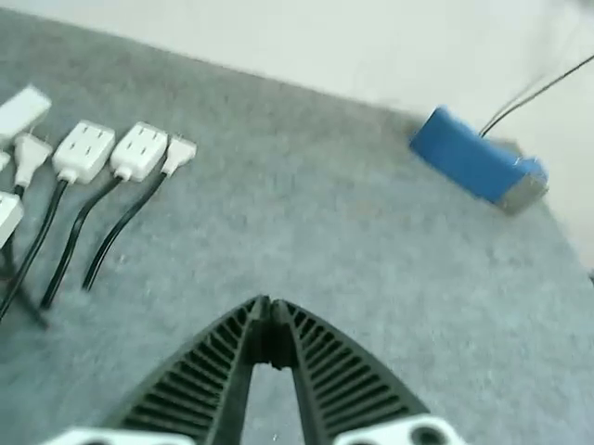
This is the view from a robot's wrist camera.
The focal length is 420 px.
which is deeper the plug at (178, 147) or the blue box at (476, 165)
blue box
Are the camera and the spot at pixel (88, 306) separated by more than 100 mm? (yes/no)
Yes.
Looking at this photo, what's the depth of the spot at pixel (241, 43) (mm)? Roughly is fine.
477
Which sits in front relative to the camera, the spot at pixel (162, 332) or the spot at pixel (448, 375)?
spot at pixel (162, 332)
How far from the plug at (178, 147) is the spot at pixel (88, 306) (mm)? Roughly is fine.
157
does the spot at pixel (241, 162) exceed 200 mm in distance from the camera
(yes/no)
Yes.
Which of the spot at pixel (269, 416) and the spot at pixel (346, 149) is at the greater distance from the camera?
spot at pixel (346, 149)
